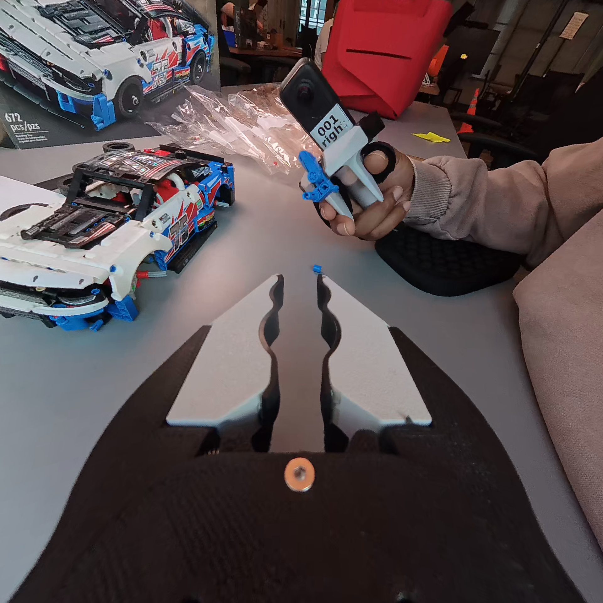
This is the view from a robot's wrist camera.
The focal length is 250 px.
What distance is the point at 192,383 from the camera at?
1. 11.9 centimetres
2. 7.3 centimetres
2
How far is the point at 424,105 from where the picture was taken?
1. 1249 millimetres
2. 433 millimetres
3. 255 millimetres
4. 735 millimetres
1
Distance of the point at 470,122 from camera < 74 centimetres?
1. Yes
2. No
2
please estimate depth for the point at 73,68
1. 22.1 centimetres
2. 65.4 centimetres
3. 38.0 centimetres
3
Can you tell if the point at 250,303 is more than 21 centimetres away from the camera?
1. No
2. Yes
1
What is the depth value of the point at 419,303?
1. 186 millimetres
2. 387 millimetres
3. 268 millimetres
3
